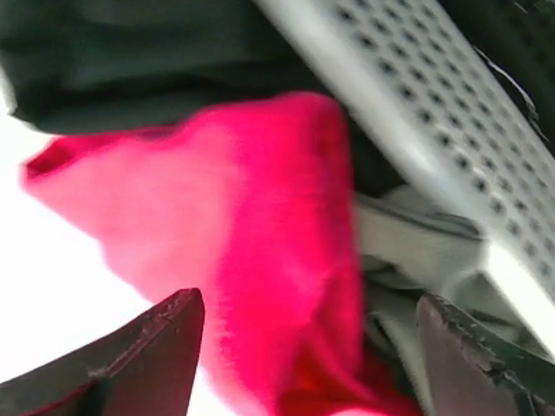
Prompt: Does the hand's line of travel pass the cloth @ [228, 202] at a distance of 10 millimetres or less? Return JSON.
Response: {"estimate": false}

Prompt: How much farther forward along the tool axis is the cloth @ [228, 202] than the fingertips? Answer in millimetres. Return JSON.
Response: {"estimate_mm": 27}

